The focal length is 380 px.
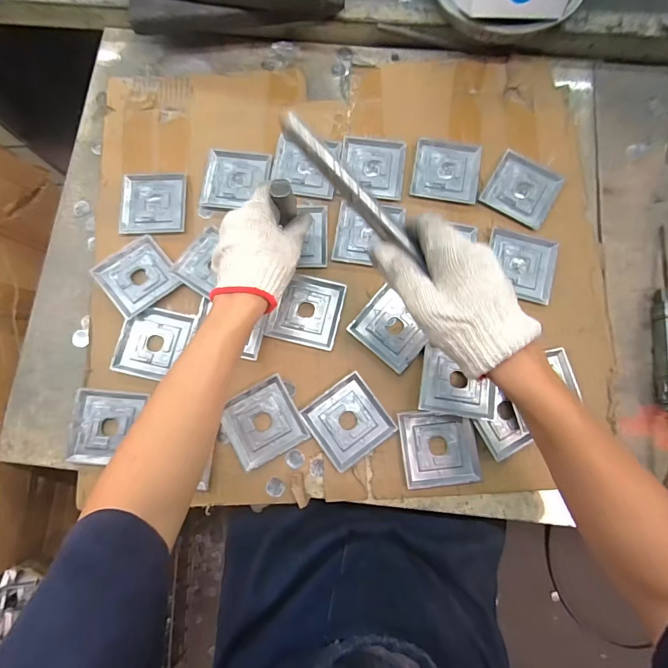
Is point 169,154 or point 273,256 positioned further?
point 169,154

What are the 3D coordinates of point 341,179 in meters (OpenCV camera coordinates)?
(0.006, -0.125, 0.304)

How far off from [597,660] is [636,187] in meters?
1.15

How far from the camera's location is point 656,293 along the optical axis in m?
0.48

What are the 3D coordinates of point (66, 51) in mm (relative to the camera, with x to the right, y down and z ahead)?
(-752, -793, 1057)

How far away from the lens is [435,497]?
44.9 centimetres

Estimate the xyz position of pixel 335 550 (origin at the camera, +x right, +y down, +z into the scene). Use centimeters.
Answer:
(0.2, 26.0, 45.2)

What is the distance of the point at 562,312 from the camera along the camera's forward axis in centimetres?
48.6

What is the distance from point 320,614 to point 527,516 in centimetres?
26.1

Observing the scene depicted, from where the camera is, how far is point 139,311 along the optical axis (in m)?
0.49

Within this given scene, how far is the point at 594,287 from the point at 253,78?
0.57 meters

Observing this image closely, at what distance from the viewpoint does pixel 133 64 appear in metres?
0.56

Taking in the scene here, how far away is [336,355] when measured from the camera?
0.48m

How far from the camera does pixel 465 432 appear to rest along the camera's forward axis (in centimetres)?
45.6

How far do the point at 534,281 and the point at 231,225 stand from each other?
385 millimetres

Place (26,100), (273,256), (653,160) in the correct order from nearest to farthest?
1. (273,256)
2. (653,160)
3. (26,100)

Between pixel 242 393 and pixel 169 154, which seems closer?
pixel 242 393

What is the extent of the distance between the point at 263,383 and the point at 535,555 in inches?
40.34

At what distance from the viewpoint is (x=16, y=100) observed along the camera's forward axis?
1.11m

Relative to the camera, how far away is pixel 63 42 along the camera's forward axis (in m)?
1.04

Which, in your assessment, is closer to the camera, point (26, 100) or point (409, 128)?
point (409, 128)

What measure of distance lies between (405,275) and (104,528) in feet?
0.91

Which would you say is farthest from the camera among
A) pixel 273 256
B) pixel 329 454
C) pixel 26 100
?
pixel 26 100
